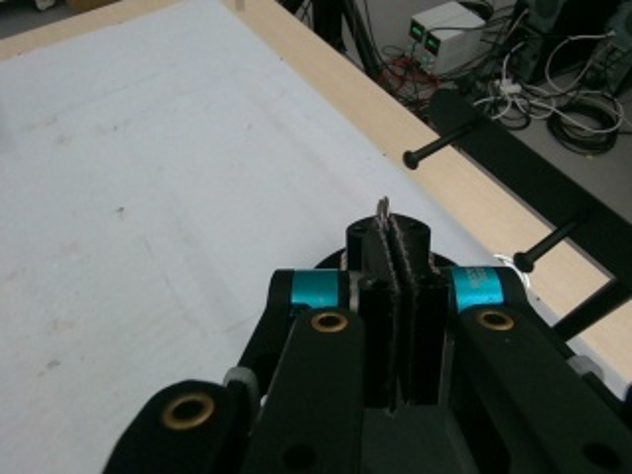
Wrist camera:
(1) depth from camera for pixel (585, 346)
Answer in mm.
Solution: 335
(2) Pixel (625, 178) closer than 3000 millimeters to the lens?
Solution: Yes.
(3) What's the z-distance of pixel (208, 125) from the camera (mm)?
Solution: 470
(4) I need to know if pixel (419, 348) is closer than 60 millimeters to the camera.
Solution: No.
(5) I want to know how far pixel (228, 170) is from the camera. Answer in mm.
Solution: 434
